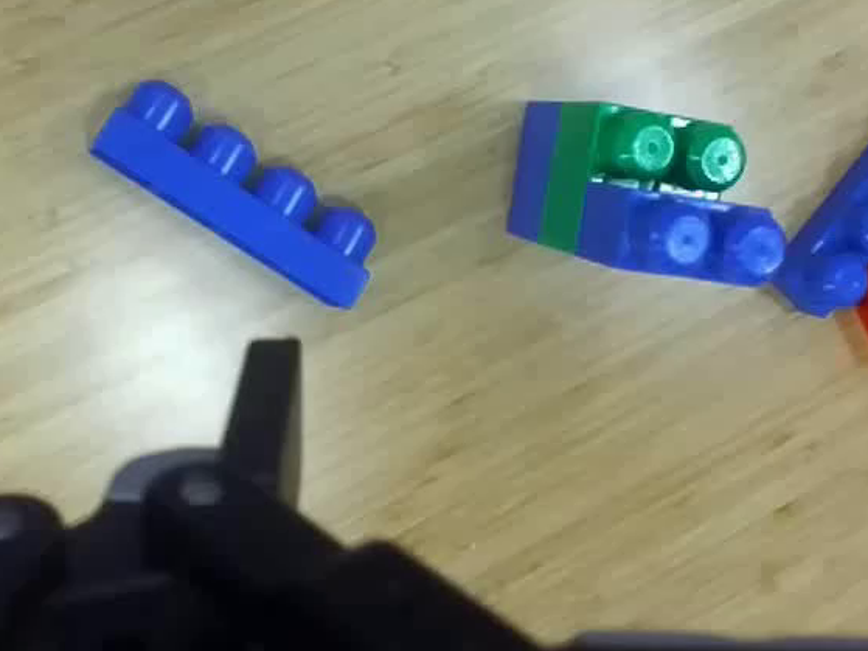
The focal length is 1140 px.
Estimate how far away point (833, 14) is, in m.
0.568
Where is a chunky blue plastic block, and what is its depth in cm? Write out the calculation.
Position in the image: (196, 176)
Edges: (116, 110), (367, 271)
Apparent size = sqrt((367 - 116)**2 + (271 - 110)**2) = 298 px
Physical size ~ 12.4 cm
Distance = focal length * physical size / apparent size = 1140 * 12.4 / 298 = 47.4 cm
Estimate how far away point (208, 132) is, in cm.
47.8
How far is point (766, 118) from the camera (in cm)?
56.5
